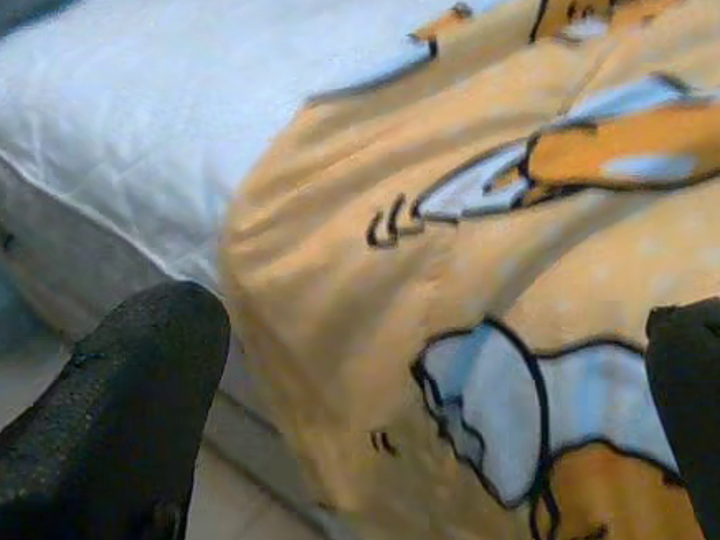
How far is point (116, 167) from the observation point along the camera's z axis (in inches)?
25.17

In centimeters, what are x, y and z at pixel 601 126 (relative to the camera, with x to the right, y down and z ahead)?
(14.3, -8.4, 39.4)

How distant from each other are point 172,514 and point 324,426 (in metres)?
0.411

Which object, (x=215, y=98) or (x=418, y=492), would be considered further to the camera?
(x=215, y=98)

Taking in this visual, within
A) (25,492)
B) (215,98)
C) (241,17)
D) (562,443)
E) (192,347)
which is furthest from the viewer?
(241,17)

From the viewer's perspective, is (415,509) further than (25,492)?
Yes

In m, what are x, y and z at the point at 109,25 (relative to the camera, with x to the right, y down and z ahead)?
(-0.312, -0.304, 0.853)

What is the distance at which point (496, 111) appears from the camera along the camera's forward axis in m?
0.429

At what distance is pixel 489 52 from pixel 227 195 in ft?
0.733

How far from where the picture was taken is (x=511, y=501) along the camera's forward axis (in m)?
0.363

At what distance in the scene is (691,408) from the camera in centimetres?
8.9

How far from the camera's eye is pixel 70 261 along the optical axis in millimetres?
864

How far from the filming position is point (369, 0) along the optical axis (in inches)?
27.21

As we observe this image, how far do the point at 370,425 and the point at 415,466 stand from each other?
3.9cm

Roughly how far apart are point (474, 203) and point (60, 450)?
1.103 ft

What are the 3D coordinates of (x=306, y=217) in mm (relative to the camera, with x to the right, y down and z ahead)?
(-35, -34, 453)

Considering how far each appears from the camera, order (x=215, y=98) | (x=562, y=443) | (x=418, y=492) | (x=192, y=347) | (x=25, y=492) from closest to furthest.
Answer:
(x=25, y=492) < (x=192, y=347) < (x=562, y=443) < (x=418, y=492) < (x=215, y=98)

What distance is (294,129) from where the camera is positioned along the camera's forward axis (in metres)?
0.493

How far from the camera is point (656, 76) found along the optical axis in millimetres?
419

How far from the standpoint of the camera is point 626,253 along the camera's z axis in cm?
33.2

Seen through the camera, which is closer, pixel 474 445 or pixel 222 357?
pixel 222 357

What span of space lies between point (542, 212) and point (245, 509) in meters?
0.739

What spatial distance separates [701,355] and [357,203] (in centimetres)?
35.5
